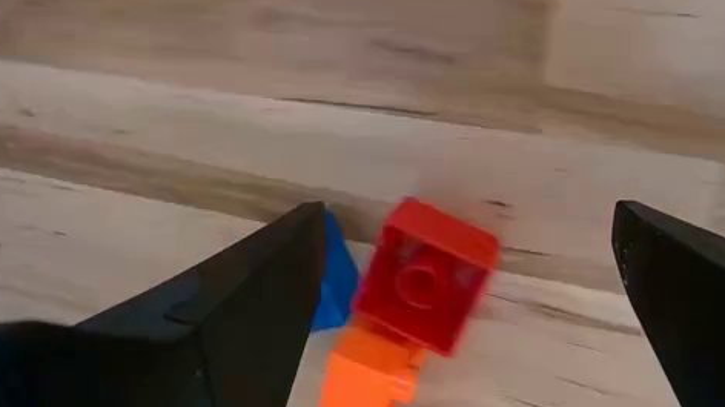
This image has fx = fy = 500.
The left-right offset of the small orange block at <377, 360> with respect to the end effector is 1.0 inches left.
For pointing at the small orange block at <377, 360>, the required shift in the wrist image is down.
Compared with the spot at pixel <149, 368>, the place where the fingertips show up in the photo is higher.
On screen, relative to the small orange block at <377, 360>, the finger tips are higher.
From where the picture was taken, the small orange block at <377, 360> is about 5.6 inches away.
